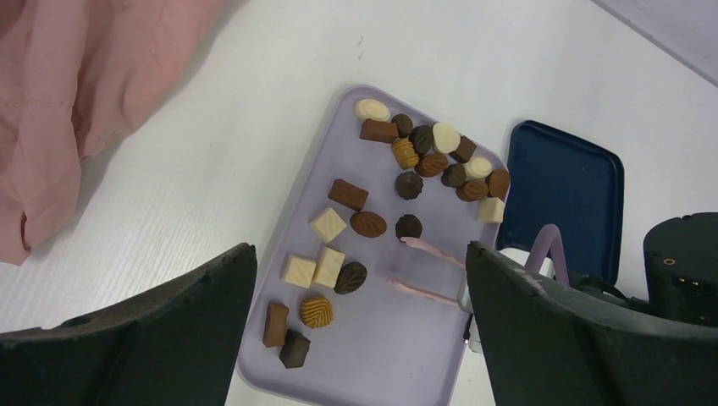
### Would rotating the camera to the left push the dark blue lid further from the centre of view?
yes

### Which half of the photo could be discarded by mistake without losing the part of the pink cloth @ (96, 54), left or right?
right

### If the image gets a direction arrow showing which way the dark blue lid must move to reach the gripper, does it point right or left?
left

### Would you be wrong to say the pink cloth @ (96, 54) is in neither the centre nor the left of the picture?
yes

